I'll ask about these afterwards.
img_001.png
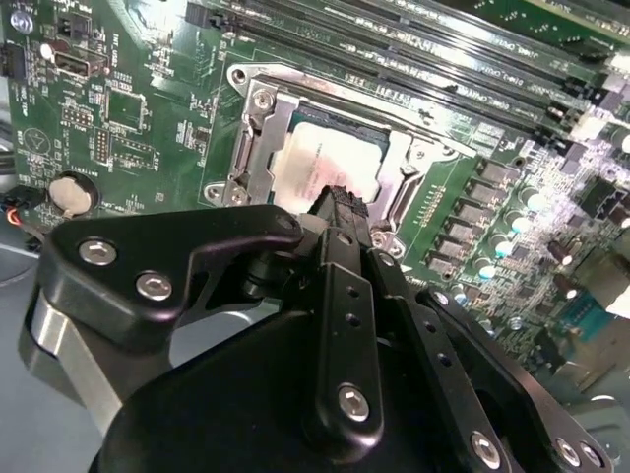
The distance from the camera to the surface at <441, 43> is 5.8 inches.
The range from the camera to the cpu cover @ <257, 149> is 6.6 inches.
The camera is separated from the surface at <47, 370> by 2.9 inches.
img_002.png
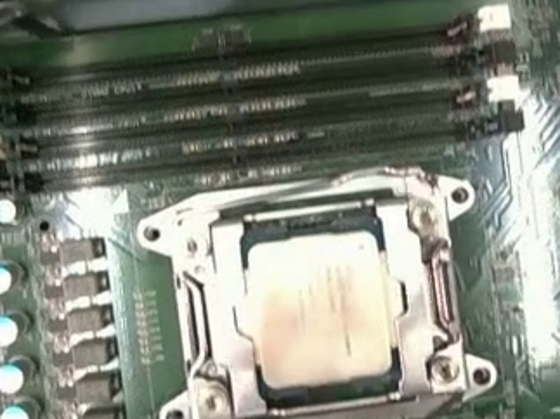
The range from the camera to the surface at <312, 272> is 8.0 inches.
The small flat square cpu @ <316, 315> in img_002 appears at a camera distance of 8.0 inches.
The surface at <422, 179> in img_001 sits 6.8 inches from the camera.
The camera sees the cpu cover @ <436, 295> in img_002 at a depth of 8.1 inches.
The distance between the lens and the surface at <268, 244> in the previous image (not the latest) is 4.0 inches.
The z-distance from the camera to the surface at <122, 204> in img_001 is 7.7 inches.
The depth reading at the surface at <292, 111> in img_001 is 6.3 inches.
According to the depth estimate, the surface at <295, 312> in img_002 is 8.0 inches from the camera.
